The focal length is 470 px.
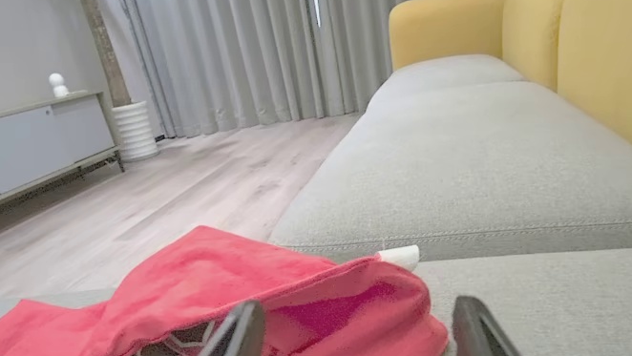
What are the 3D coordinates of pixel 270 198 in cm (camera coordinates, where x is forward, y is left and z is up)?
(198.9, 18.7, -8.6)

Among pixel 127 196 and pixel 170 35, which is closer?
pixel 127 196

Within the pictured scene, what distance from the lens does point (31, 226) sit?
225.5 centimetres

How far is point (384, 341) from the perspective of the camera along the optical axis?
24.2 centimetres

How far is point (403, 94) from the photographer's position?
1624mm

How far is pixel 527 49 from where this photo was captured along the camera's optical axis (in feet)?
5.759

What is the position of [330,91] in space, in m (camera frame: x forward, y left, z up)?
(3.756, -0.118, 0.638)

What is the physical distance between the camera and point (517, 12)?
204.4cm

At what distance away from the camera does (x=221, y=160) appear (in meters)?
2.934

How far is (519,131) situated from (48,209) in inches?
96.67

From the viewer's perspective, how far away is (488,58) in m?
2.224

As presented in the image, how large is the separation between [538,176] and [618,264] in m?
0.268

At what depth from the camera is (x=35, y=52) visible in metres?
3.052

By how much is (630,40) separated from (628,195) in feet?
1.471

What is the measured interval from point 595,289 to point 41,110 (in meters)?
2.762

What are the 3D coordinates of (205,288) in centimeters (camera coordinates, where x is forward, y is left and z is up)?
(24.8, 5.9, -5.8)

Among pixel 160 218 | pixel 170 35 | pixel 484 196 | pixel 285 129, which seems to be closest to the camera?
pixel 484 196

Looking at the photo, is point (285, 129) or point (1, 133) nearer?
point (1, 133)

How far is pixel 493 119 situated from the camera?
91.5cm

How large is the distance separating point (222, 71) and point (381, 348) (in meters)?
3.857

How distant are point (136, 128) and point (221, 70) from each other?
0.880m

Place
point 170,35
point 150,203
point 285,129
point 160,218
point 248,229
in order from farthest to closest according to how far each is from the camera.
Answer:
1. point 170,35
2. point 285,129
3. point 150,203
4. point 160,218
5. point 248,229

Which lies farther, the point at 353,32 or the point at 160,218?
the point at 353,32
